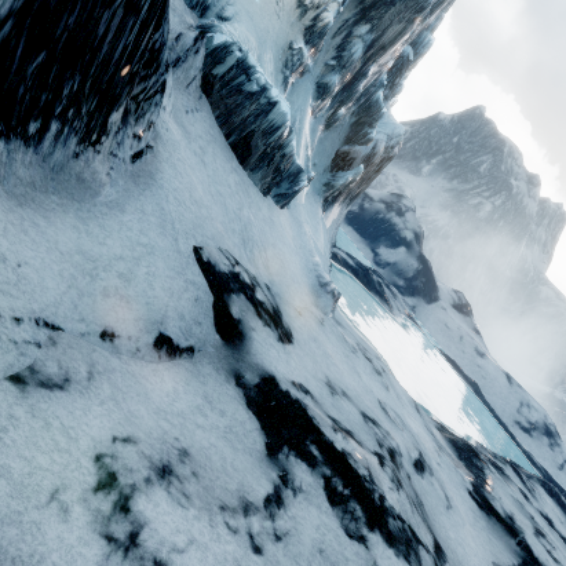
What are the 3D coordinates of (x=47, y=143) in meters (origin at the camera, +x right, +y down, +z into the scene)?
(-2.42, -1.42, 4.33)

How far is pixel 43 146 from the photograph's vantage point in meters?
4.30

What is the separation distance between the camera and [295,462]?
518cm

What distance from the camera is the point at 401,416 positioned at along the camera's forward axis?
11.2 m

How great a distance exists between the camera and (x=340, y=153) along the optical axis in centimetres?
1645

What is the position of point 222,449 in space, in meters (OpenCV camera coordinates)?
(-0.65, 1.75, 4.47)

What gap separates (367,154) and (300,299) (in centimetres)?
885

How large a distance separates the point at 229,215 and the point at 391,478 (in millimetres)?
5225

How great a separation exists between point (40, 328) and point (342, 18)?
44.7ft

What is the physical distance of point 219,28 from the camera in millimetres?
8755

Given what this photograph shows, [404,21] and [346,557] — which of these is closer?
[346,557]

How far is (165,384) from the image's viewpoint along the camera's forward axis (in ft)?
14.9

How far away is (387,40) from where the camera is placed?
1468 centimetres

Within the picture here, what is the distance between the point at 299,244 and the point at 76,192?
814cm

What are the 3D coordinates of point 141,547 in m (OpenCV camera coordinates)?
(-1.01, 1.88, 2.91)

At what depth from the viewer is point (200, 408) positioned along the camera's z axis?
4.71 metres

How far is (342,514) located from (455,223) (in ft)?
284

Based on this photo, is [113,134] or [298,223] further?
[298,223]

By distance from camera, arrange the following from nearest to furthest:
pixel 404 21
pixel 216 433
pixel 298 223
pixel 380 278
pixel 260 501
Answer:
pixel 260 501 → pixel 216 433 → pixel 298 223 → pixel 404 21 → pixel 380 278

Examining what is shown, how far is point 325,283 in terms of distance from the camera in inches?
489

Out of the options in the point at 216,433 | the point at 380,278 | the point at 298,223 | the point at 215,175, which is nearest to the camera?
the point at 216,433

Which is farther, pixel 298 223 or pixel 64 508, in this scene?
pixel 298 223

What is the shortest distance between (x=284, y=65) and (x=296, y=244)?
4597mm
